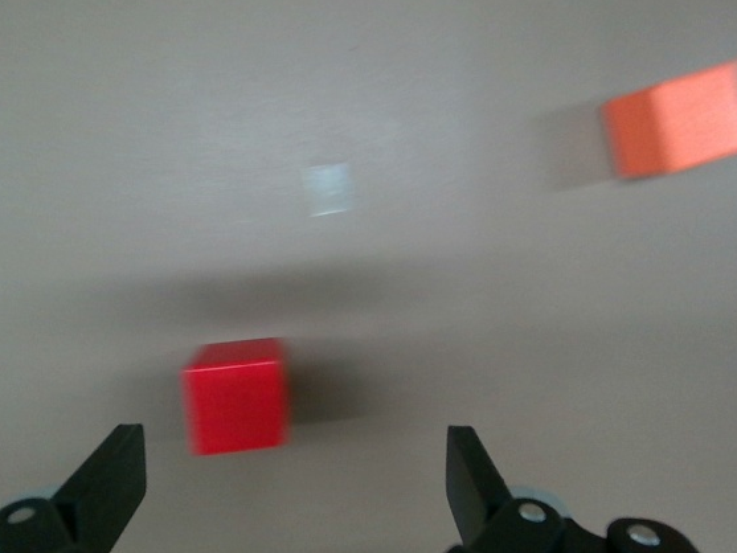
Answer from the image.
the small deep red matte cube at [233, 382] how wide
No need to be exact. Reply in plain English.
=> Side to side, the width of the small deep red matte cube at [233, 382] is about 54 mm.
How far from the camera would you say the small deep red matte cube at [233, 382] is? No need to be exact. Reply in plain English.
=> By my estimate, the small deep red matte cube at [233, 382] is 272 mm from the camera.
